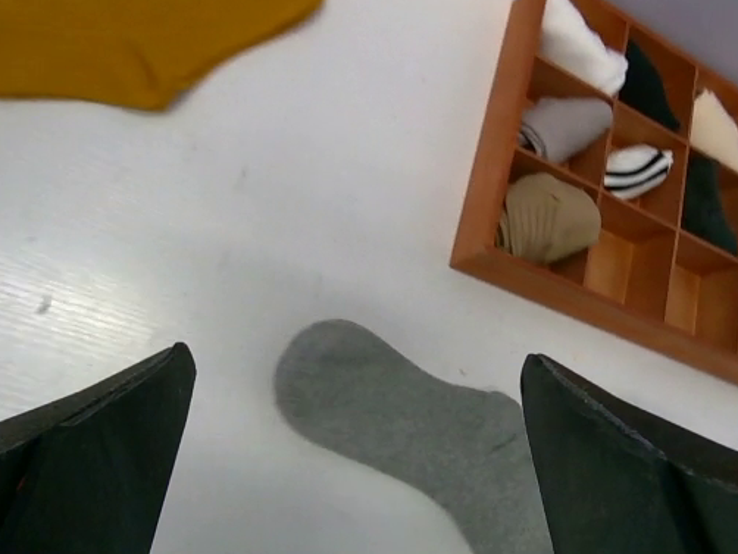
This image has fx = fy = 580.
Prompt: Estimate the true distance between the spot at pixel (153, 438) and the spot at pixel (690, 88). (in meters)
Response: ~0.553 meters

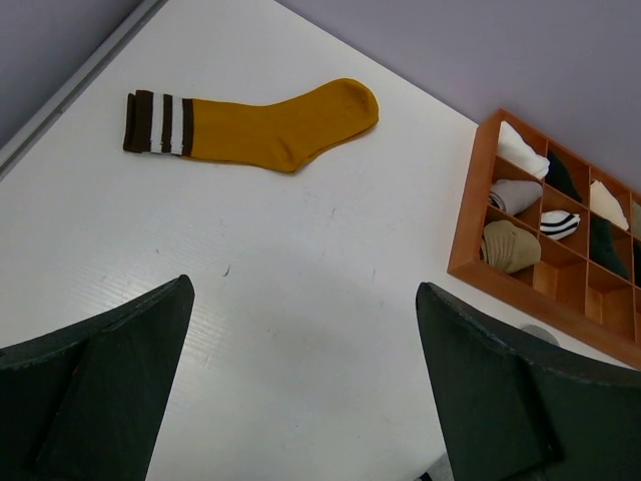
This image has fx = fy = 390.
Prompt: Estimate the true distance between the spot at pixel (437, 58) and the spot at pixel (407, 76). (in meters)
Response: ~0.053 meters

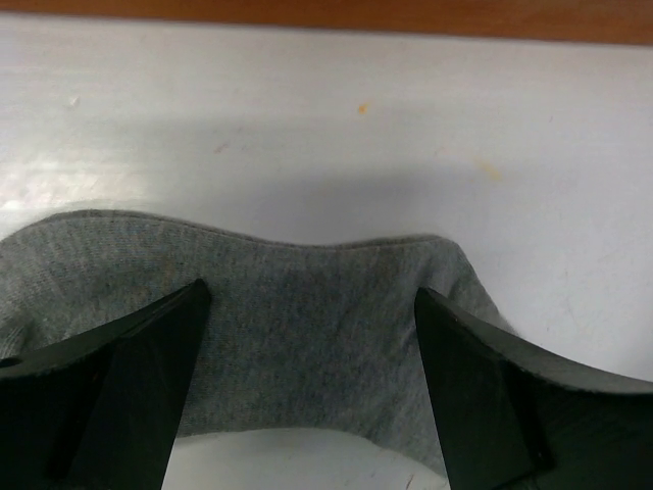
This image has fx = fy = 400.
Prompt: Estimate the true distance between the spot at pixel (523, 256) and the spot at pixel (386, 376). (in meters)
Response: ~0.094 meters

